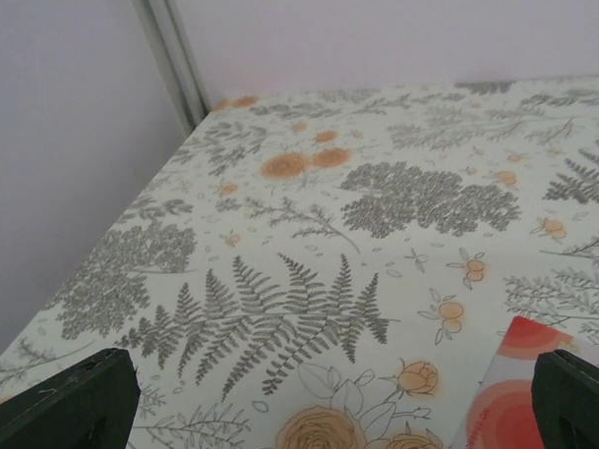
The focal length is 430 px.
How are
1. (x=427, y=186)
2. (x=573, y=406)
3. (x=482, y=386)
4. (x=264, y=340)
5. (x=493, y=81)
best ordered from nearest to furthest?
(x=573, y=406) < (x=482, y=386) < (x=264, y=340) < (x=427, y=186) < (x=493, y=81)

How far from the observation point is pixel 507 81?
415 millimetres

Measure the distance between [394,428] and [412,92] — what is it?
345mm

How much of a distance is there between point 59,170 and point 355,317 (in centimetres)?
26.3

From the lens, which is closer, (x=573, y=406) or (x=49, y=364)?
(x=573, y=406)

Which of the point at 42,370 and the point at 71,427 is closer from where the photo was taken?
the point at 71,427

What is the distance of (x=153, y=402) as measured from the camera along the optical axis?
219 millimetres

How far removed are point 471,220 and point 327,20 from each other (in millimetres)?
267

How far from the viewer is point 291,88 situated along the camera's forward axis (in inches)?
19.06

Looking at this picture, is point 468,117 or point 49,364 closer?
point 49,364

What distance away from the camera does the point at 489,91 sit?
1.329 feet

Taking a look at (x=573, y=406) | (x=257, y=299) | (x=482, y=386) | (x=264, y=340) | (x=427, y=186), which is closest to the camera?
(x=573, y=406)

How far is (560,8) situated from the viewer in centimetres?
36.4

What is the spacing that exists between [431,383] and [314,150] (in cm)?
23.5

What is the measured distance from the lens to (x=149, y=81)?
447mm

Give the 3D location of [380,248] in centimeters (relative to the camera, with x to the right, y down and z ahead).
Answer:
(5.2, 1.5, 27.1)

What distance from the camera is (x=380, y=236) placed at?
27.9 cm

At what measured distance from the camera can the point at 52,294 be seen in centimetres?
33.5

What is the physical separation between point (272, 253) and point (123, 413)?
195 millimetres

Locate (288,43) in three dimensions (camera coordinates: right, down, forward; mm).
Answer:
(-11, -192, 450)

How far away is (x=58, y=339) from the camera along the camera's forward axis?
26.5 centimetres

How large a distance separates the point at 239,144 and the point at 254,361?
0.792 ft

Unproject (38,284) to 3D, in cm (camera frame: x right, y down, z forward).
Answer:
(-19.2, 4.4, 32.5)
